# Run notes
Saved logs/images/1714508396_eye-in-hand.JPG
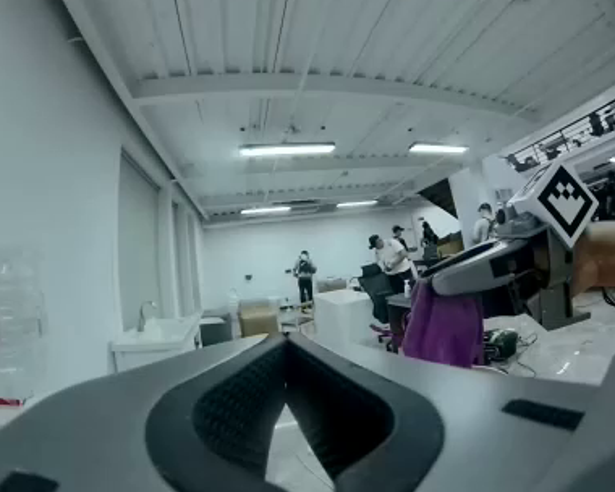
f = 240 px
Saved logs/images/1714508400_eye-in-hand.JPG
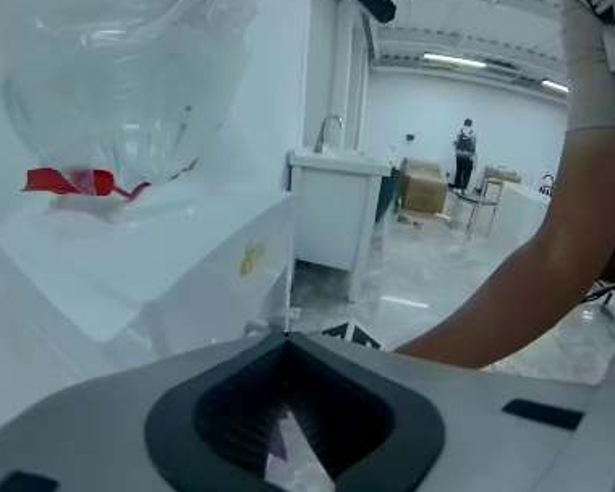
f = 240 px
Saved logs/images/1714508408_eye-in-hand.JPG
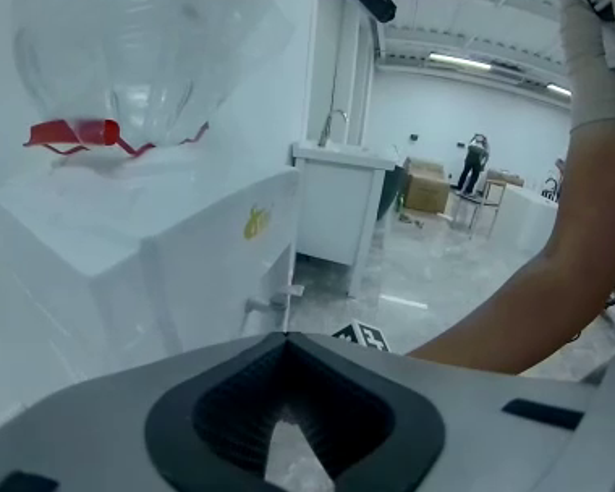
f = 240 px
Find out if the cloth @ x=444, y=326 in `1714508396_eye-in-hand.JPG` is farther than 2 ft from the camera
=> No.
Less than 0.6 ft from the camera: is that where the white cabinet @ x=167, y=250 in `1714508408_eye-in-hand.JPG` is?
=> Yes.
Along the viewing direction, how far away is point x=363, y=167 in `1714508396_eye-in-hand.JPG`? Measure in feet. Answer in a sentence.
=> That's 13.1 ft.
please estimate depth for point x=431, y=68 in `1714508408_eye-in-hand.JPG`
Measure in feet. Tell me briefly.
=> Approximately 12.6 ft.
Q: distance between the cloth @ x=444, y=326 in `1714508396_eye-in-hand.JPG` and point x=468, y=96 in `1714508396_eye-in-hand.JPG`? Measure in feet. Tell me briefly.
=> Roughly 11.6 ft in a straight line.
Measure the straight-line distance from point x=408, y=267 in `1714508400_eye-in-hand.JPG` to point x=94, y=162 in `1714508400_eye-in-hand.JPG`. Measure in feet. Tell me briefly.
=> ~7.0 ft
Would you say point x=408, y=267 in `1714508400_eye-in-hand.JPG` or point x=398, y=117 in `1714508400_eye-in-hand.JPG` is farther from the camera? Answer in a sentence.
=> Point x=398, y=117 in `1714508400_eye-in-hand.JPG` is the farther one.
